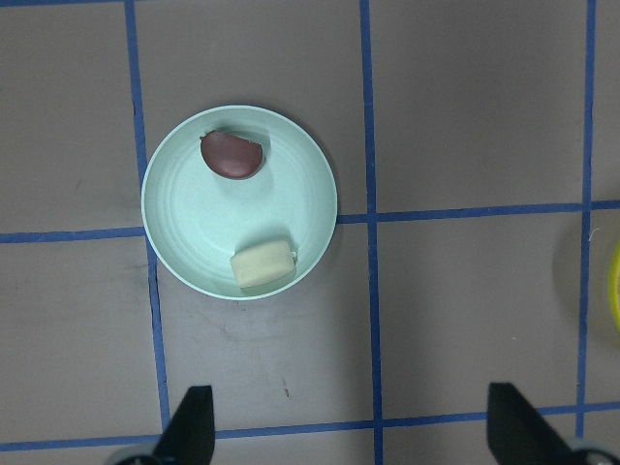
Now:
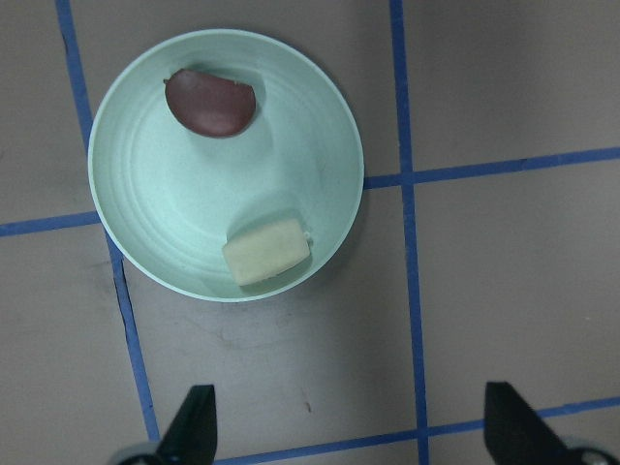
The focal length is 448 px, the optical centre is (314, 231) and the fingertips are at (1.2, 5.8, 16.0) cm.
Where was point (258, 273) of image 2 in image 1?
[255, 279]
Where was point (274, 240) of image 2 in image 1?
[268, 255]
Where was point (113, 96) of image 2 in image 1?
[164, 146]
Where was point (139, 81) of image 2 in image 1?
[183, 137]
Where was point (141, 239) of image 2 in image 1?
[172, 249]
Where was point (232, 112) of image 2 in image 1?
[245, 162]
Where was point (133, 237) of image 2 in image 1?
[166, 247]
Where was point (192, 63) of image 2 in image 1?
[221, 126]
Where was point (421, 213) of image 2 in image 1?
[382, 245]
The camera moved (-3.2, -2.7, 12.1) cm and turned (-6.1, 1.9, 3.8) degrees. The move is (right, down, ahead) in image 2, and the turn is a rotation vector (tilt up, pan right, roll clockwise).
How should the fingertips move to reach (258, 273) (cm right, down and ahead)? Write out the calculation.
Same point in image 1: (255, 279)
Lens distortion: small
Corrected for the turn = (255, 279) rotated by (6.1, -1.9, -3.8) degrees = (242, 236)
Disparity in y = 236 − 273 = -37 px
Pixels from centre = 236 − 231 = 5 px
Depth = (focal length × move down − pixels from centre × move ahead) ÷ disparity = (448 × (-2.7) − 5 × 12.1) ÷ (-37) = (-1209.6 − 60.5) ÷ (-37) = -1270.1 ÷ (-37) = 34.3 cm
Right of the camera = (x − centre x) × depth ÷ focal length = (258 − 314) × 34.3 ÷ 448 = -4.3 cm
Down from the camera = (y − centre y) × depth ÷ focal length = (273 − 231) × 34.3 ÷ 448 = 3.2 cm
From the fingertips = (right, down, depth) − fingertips = (-4.3, 3.2, 34.3) − (1.2, 5.8, 16.0) = (-5.5, -2.6, 18.3) cm
Between the fingers? no
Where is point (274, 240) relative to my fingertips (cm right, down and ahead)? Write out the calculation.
Same point in image 1: (268, 255)
Lens distortion: small
Corrected for the turn = (268, 255) rotated by (6.1, -1.9, -3.8) degrees = (253, 211)
Disparity in y = 211 − 240 = -29 px
Pixels from centre = 211 − 231 = -20 px
Depth = (focal length × move down − pixels from centre × move ahead) ÷ disparity = (448 × (-2.7) − (-20) × 12.1) ÷ (-29) = (-1209.6 − (-242)) ÷ (-29) = -967.6 ÷ (-29) = 33.4 cm
Right of the camera = (x − centre x) × depth ÷ focal length = (274 − 314) × 33.4 ÷ 448 = -3.0 cm
Down from the camera = (y − centre y) × depth ÷ focal length = (240 − 231) × 33.4 ÷ 448 = 0.7 cm
From the fingertips = (right, down, depth) − fingertips = (-3.0, 0.7, 33.4) − (1.2, 5.8, 16.0) = (-4.2, -5.1, 17.4) cm
Between the fingers? no
